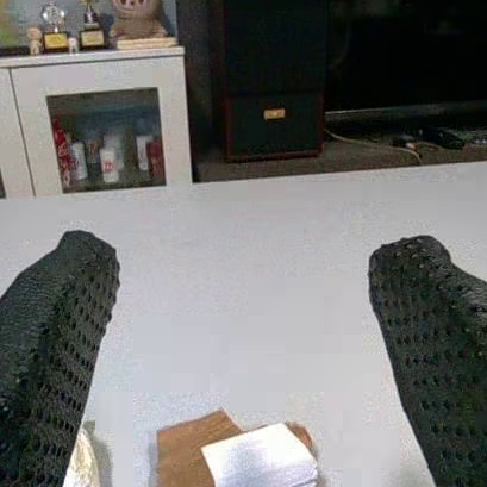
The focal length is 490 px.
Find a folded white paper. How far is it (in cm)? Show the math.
Pixel: (239, 472)
Edges: (213, 477), (315, 460)
Apparent size = √((315 - 213)² + (477 - 460)²) = 103 px
Physical size ≈ 4.6 cm
Distance from the camera = focal length × physical size / apparent size = 490 × 4.6 / 103 = 21.9 cm
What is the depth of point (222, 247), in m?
0.494
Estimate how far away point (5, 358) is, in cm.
6.3
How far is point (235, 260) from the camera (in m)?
0.462
